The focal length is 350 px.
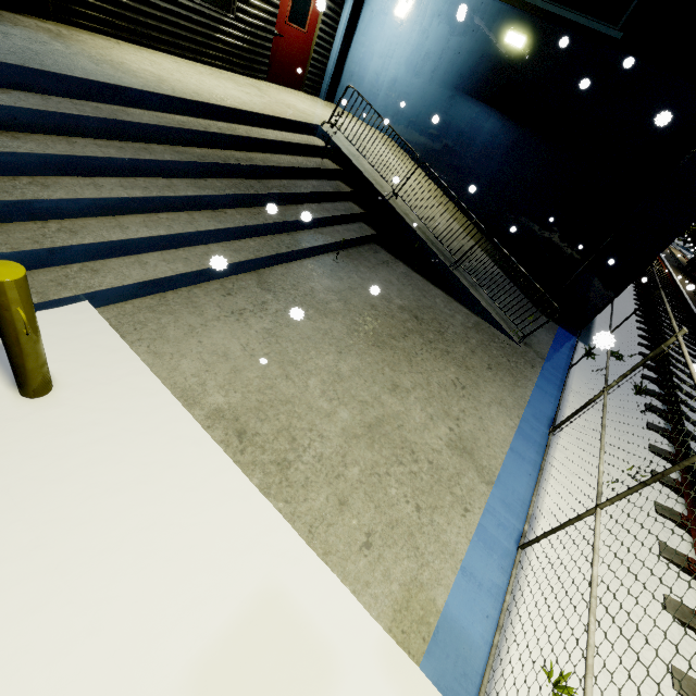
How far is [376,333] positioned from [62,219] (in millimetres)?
4194

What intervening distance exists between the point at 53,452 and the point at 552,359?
8.02 meters

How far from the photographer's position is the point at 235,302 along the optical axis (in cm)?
477

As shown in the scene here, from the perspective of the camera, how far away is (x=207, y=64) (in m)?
7.95

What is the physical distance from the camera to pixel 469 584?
3.19 metres

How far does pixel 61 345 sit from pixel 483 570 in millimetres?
4495

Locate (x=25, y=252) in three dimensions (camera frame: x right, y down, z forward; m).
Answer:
(-3.17, -0.94, 3.42)

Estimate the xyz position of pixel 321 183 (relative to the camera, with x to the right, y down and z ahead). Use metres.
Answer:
(-0.58, -3.56, 7.52)

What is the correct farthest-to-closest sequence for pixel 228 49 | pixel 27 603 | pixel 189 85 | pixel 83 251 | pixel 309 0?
pixel 309 0 > pixel 228 49 > pixel 189 85 > pixel 83 251 > pixel 27 603

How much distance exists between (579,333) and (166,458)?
31.5 feet

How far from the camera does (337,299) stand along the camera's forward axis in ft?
19.0

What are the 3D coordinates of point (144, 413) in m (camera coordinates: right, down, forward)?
(-1.79, 0.58, 3.05)

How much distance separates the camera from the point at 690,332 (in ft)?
43.4

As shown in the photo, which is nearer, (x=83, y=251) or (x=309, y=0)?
(x=83, y=251)

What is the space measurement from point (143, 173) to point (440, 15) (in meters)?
8.91

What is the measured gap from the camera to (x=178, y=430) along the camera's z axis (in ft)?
10.0

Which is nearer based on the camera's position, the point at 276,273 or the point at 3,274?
the point at 3,274

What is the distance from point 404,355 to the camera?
17.6ft

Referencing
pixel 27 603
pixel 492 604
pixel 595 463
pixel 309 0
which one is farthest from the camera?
pixel 309 0

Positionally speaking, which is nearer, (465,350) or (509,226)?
(465,350)

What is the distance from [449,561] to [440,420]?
1.74m

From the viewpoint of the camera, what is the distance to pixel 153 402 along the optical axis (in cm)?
315

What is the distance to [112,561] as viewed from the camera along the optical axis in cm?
227
